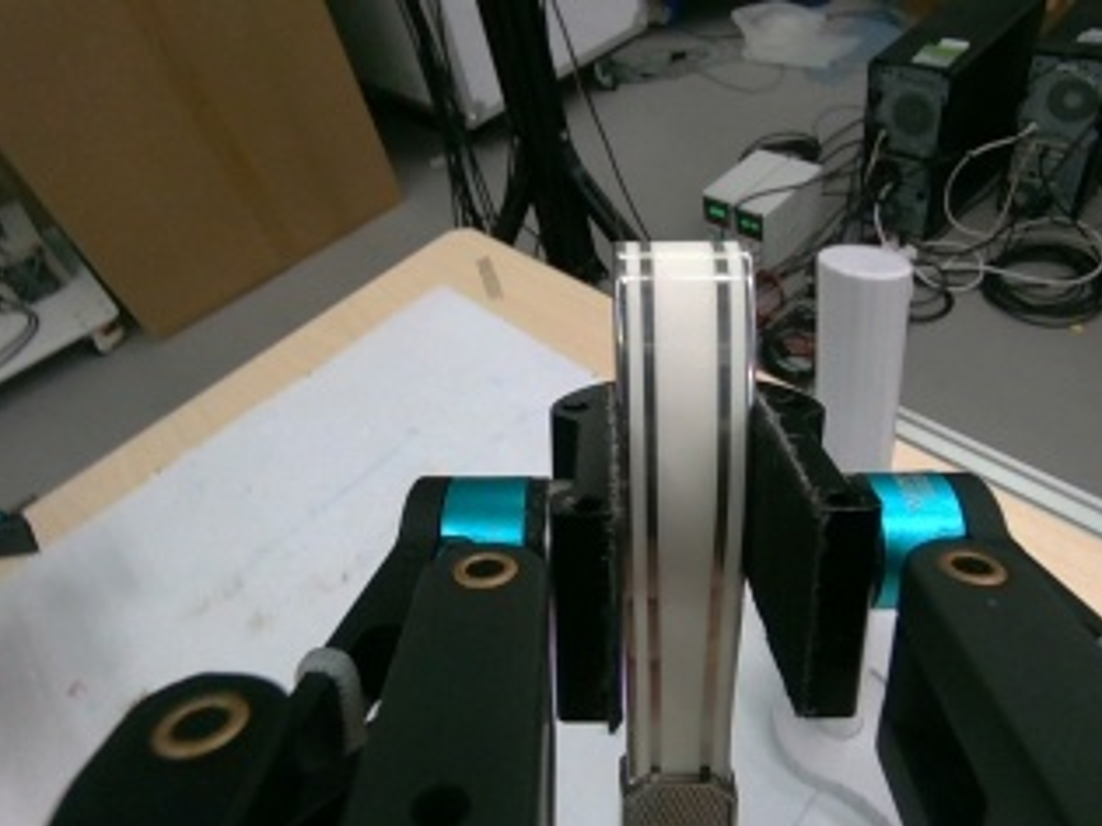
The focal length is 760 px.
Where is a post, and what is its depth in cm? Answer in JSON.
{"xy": [862, 351], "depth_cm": 18.6}
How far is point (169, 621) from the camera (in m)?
0.457
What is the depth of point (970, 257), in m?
1.484
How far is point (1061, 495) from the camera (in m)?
1.093
